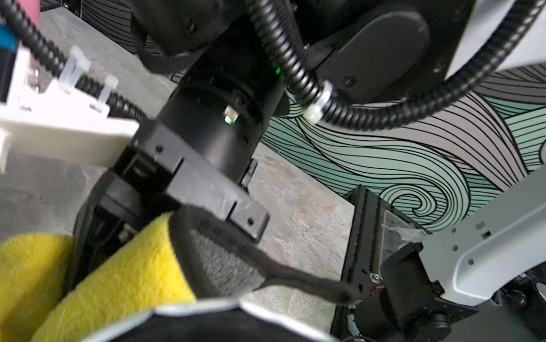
1. Which is further into the scene, the spot at pixel [18, 18] or the spot at pixel [381, 60]?
spot at pixel [381, 60]
2. Which sits in front relative to the camera, the spot at pixel [319, 214] or the spot at pixel [82, 118]?
spot at pixel [82, 118]
3. what is distance of the spot at pixel [67, 285] to the camera
Answer in inches. Leave out the unit.
4.5
4. As seen in the photo, which lies farther from the camera: the spot at pixel [506, 22] or the spot at pixel [91, 135]?
spot at pixel [506, 22]
5. Distance, the spot at pixel [82, 118] to the spot at pixel [67, 285] (inches)? Leave out the unit.
2.6
6. From the spot at pixel [381, 60], how far is the spot at pixel [18, 18] (inches)? Leave out the unit.
6.1
